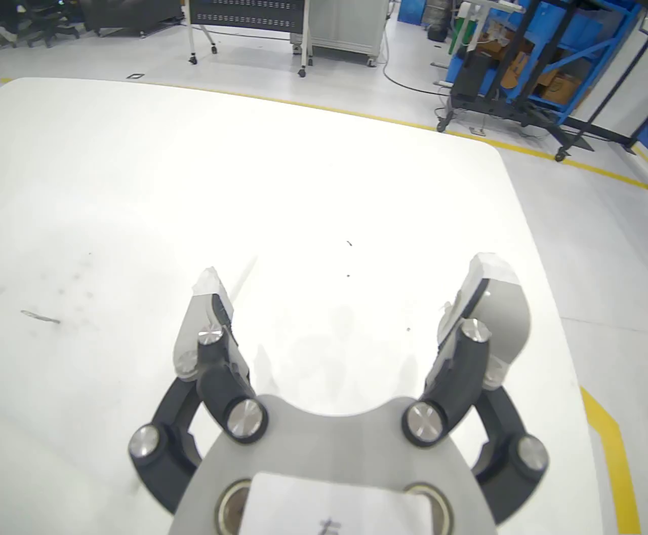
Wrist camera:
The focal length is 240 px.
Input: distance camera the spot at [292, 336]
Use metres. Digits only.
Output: 0.194
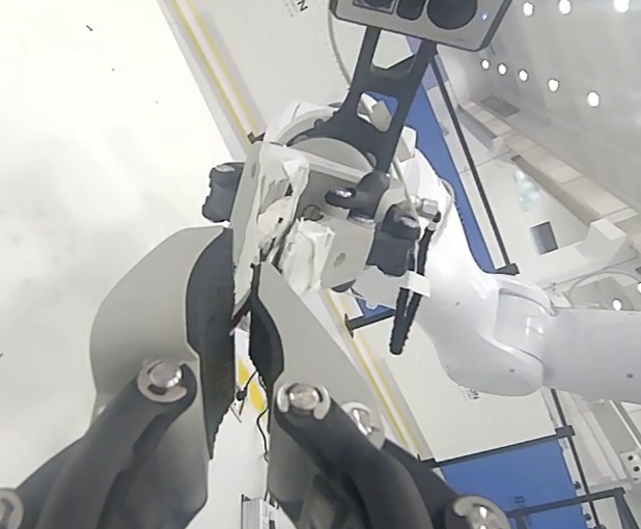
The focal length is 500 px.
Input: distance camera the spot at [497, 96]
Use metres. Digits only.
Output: 7.422
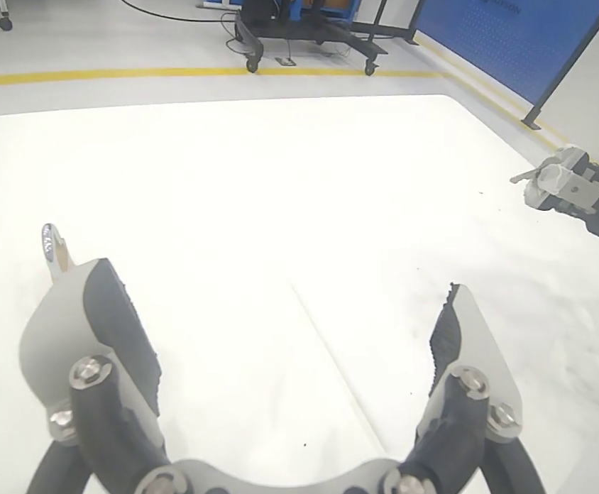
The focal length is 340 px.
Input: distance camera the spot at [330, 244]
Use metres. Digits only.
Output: 0.387
